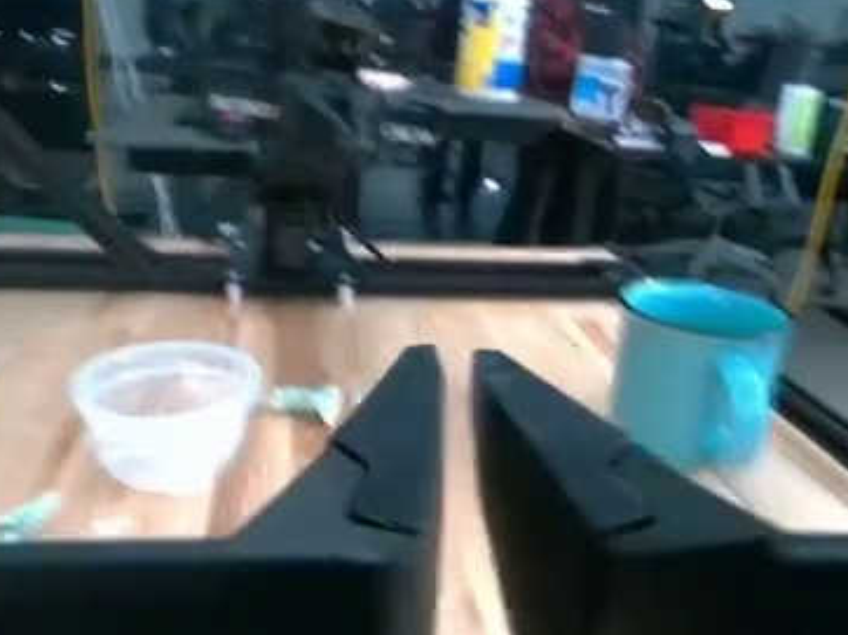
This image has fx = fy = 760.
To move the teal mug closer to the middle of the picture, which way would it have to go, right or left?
Left
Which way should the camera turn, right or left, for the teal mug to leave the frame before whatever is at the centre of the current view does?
Left
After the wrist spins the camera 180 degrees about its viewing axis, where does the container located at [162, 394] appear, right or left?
Right
